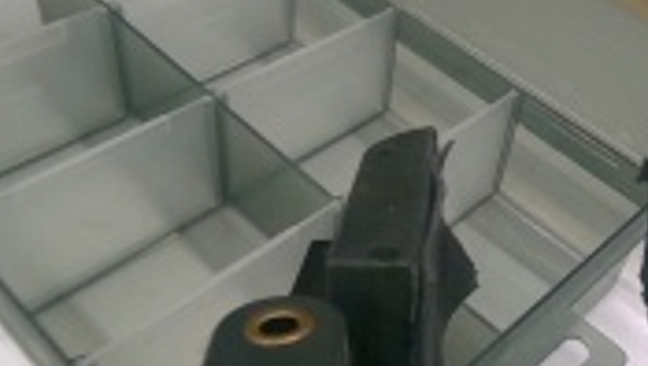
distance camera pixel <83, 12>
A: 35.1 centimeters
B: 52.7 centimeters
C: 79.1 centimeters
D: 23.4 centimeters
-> D: 23.4 centimeters
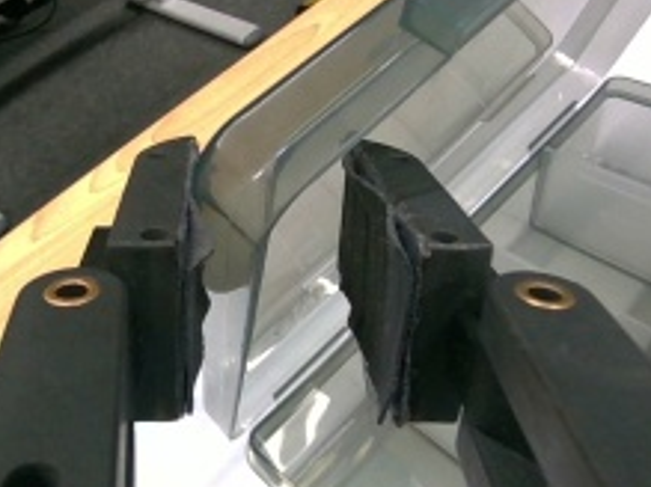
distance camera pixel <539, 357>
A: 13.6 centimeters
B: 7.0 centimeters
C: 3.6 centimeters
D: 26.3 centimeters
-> B: 7.0 centimeters
